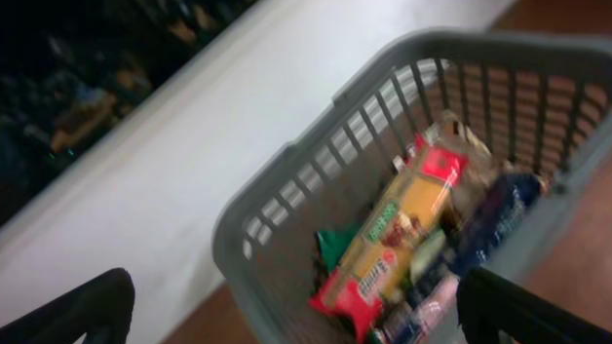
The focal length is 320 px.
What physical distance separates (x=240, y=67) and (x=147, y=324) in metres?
0.578

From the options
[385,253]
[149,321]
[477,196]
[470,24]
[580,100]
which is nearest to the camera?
[580,100]

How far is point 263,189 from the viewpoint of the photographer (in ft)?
1.438

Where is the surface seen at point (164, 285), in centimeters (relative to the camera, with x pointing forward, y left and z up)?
(66.1, 29.8, -23.8)

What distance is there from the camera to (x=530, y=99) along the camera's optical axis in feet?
1.292

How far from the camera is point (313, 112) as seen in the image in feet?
2.187

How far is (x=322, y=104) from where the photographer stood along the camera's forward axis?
669 mm

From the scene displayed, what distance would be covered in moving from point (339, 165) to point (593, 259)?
374 mm

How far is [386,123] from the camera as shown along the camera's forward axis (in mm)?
515

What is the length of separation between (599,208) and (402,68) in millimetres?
357

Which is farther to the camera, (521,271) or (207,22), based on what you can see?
(207,22)

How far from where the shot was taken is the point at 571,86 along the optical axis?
0.356 metres

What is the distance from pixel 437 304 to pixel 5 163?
724mm

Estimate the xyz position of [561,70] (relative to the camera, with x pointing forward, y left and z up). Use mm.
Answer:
(336, -274, 109)

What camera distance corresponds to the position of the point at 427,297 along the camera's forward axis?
38.4cm

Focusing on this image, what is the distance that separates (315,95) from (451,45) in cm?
28.7

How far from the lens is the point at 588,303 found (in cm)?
40.7

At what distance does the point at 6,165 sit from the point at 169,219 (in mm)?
285

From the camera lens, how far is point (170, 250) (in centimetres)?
63.6

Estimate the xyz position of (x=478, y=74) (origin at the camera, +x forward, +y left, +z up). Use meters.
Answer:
(0.424, -0.232, 0.131)

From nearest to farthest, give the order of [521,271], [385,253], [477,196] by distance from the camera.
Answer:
[521,271]
[385,253]
[477,196]

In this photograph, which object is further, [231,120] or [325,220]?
[231,120]

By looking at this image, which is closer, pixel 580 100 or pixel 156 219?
pixel 580 100
